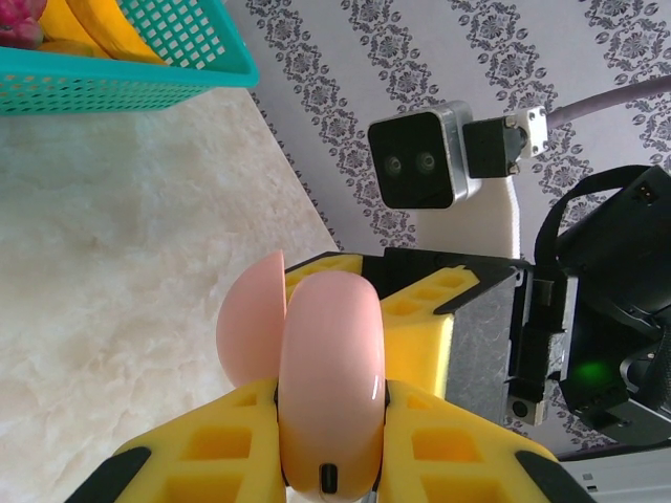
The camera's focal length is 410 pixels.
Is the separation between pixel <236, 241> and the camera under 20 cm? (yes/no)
No.

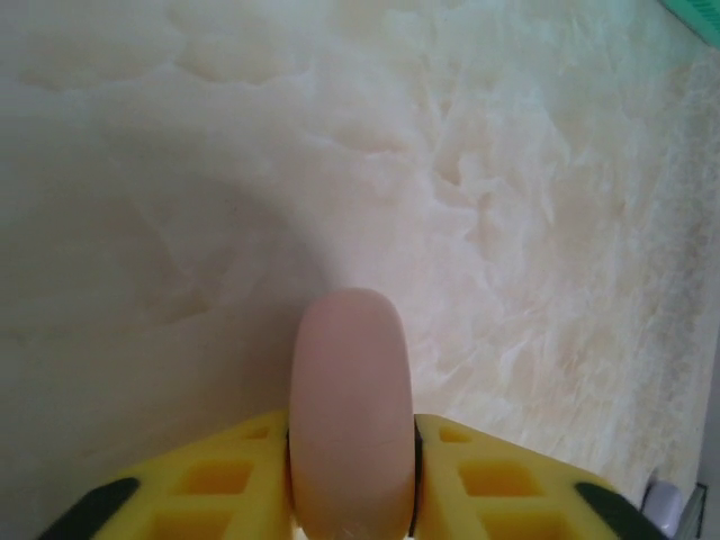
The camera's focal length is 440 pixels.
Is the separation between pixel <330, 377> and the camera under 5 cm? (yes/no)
No.

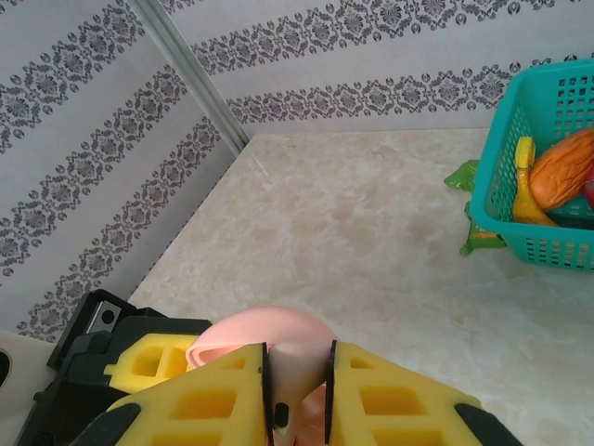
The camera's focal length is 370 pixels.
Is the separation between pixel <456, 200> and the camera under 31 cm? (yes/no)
No.

